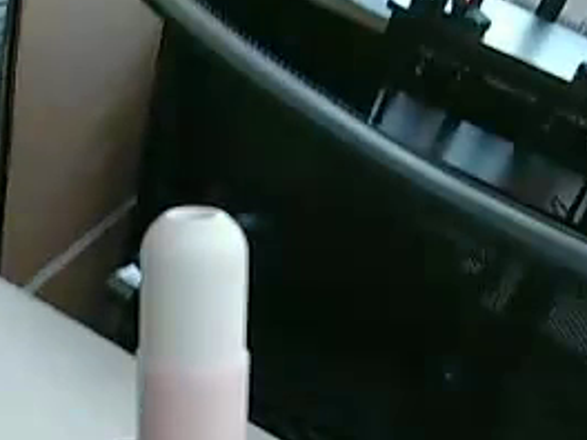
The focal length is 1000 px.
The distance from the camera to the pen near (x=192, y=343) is 0.123 m.
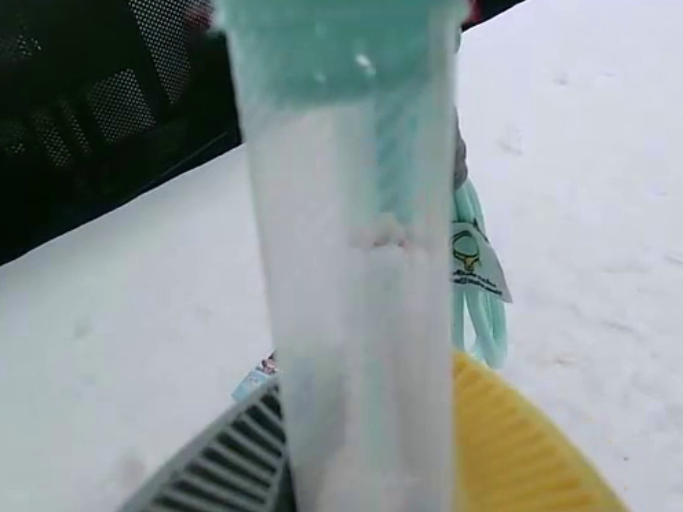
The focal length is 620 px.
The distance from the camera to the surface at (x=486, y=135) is 0.450 m.
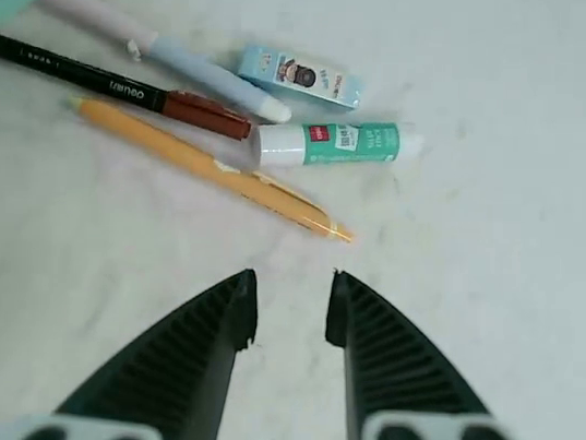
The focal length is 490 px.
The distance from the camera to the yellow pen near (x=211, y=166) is 0.240 m.
